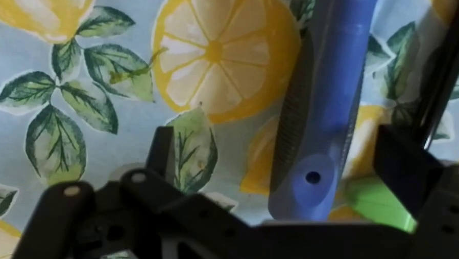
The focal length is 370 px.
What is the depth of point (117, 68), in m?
0.194
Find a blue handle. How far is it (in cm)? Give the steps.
Pixel: (319, 110)
Edges: (290, 82), (356, 95)
Span in the image = sqrt((356 - 290)**2 + (95 - 82)**2) = 67 px
Actual span ~ 2.9 cm
Distance from the camera = focal length * actual span / span in the image = 370 * 2.9 / 67 = 16.0 cm
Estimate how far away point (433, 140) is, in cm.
20.3
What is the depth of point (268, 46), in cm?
18.9
